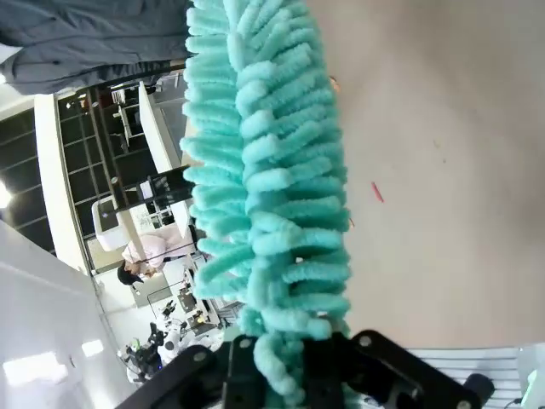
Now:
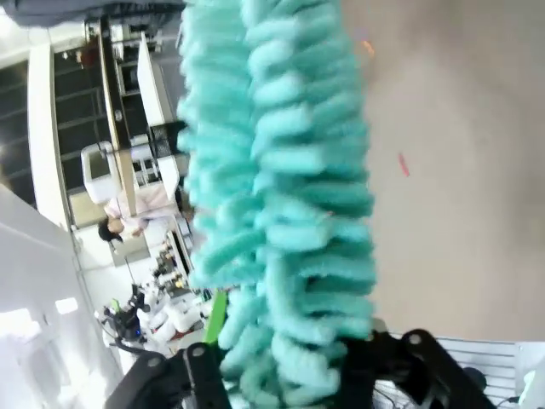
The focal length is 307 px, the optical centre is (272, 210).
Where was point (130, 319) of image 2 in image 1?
[151, 355]
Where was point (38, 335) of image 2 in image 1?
[66, 377]
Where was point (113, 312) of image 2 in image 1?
[134, 350]
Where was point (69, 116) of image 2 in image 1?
[79, 162]
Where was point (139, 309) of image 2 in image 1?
[160, 346]
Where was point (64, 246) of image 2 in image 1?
[85, 290]
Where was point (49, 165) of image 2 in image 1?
[64, 212]
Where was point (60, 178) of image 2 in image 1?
[76, 224]
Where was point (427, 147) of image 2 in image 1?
[394, 174]
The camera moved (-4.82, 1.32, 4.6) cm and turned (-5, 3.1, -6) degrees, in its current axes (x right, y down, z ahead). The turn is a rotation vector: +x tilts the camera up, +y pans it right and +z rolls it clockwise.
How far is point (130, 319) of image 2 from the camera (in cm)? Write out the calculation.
Match in image 1: (151, 355)
Lens distortion: too large to triangulate
Depth by eye ≈ 80.3 cm
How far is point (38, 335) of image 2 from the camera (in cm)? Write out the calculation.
Match in image 1: (66, 377)
Lens distortion: too large to triangulate
Depth by eye ≈ 234.4 cm
